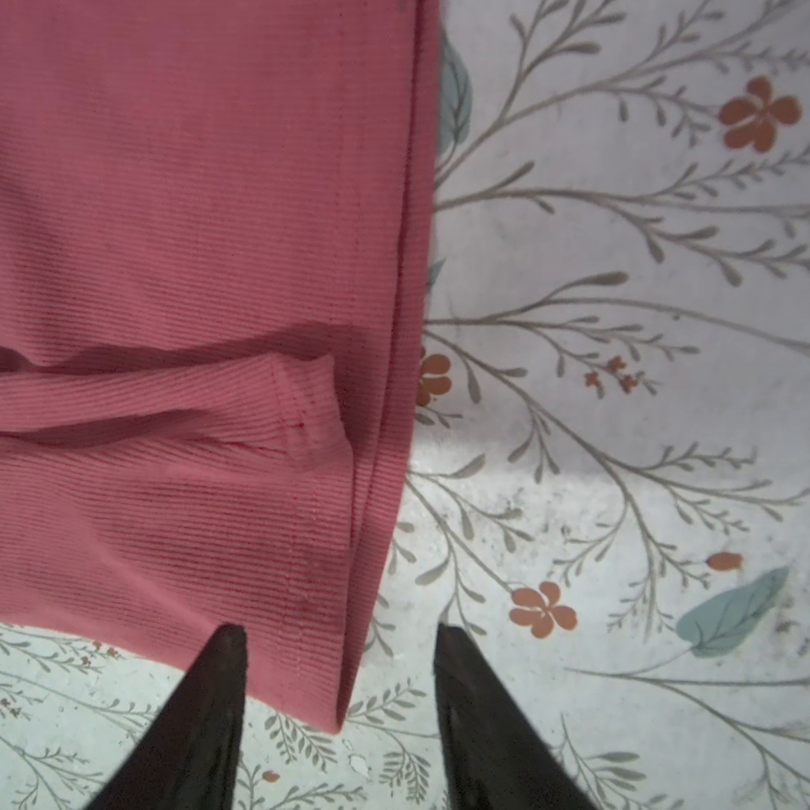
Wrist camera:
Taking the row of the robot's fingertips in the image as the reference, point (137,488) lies above it.
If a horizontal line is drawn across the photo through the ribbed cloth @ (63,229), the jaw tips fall below it.
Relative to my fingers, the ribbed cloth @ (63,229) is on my left.
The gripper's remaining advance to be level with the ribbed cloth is 6.4 cm.
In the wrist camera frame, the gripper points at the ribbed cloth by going up.
